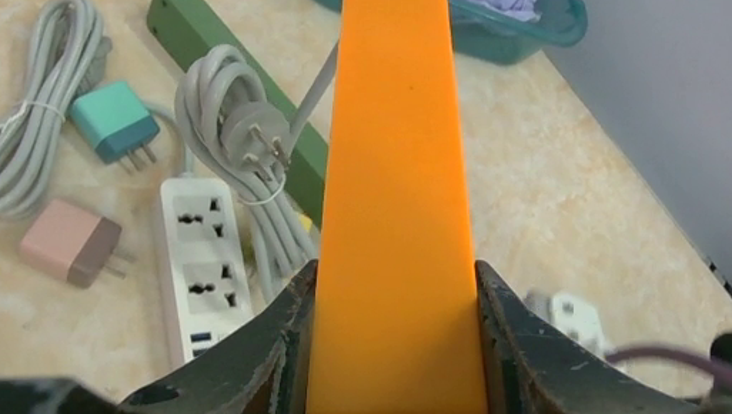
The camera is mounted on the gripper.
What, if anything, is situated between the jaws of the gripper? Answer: A long, flat orange object
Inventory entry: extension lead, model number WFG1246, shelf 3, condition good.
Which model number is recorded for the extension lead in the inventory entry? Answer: WFG1246
Camera distance of the orange power strip seen at (397, 123) in metres? Answer: about 0.139 m
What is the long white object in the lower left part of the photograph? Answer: It is a white power strip.
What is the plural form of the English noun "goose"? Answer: Geese
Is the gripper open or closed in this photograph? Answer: Partly open
